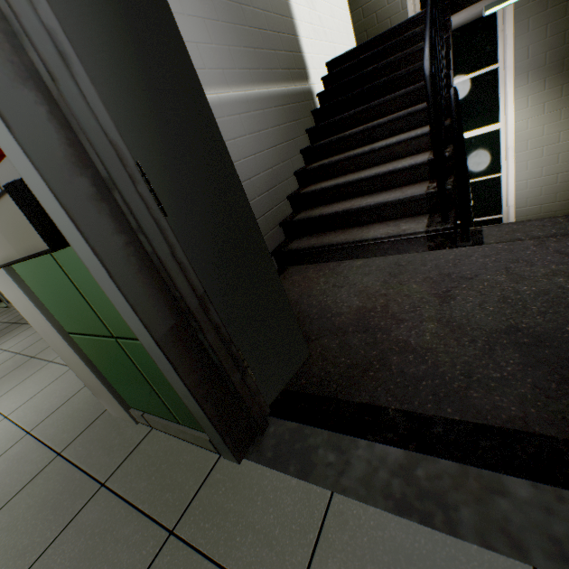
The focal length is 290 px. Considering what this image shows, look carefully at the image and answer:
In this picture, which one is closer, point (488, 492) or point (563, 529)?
point (563, 529)

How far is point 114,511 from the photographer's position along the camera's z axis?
3.76 ft

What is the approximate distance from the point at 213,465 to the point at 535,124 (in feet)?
21.4

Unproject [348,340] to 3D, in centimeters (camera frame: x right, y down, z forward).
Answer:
(34, 30, 154)

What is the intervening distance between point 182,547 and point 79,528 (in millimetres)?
521

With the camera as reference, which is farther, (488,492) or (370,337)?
(370,337)

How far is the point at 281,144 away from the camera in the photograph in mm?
3002

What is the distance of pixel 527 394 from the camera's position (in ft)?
3.22

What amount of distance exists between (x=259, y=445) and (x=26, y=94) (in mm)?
1294

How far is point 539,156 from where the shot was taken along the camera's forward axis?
192 inches

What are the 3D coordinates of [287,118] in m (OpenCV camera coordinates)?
(0.04, -1.79, 3.13)

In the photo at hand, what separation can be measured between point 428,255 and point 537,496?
5.00 feet

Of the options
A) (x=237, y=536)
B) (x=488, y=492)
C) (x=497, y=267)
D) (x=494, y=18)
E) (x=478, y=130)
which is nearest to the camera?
(x=488, y=492)

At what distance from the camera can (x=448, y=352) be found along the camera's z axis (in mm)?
1244

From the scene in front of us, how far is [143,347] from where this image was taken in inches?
39.6

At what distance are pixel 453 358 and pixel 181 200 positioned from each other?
124cm

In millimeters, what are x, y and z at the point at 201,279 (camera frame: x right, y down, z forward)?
(-298, -18, 1048)

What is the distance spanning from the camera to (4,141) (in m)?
0.66

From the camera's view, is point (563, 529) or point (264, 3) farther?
point (264, 3)

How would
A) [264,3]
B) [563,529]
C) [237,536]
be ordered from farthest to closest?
[264,3], [237,536], [563,529]

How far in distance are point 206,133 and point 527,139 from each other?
6.06 m

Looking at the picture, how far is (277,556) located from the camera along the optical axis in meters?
0.83

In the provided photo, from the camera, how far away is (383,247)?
221 cm
